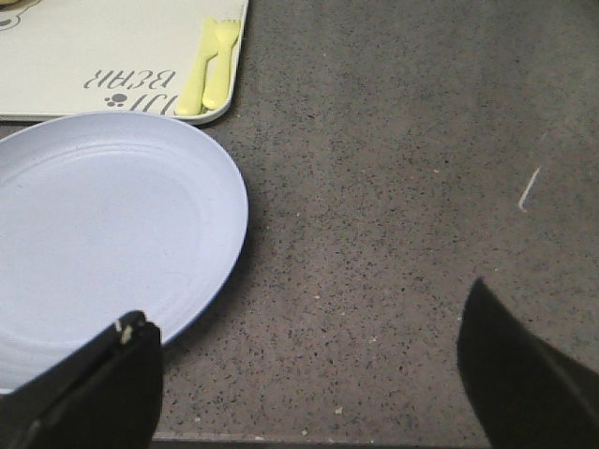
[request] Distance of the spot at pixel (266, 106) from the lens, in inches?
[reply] The spot at pixel (266, 106) sits about 16.8 inches away.
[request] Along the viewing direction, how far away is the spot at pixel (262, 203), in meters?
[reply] Estimated at 0.357 meters.
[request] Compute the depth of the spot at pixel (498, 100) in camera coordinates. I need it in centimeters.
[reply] The depth is 43.3 centimeters.
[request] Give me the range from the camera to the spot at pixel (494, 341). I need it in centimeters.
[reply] Roughly 9.7 centimeters from the viewpoint.
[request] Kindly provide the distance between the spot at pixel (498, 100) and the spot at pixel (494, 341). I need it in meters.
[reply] It's about 0.392 meters.
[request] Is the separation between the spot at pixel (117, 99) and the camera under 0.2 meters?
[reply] no
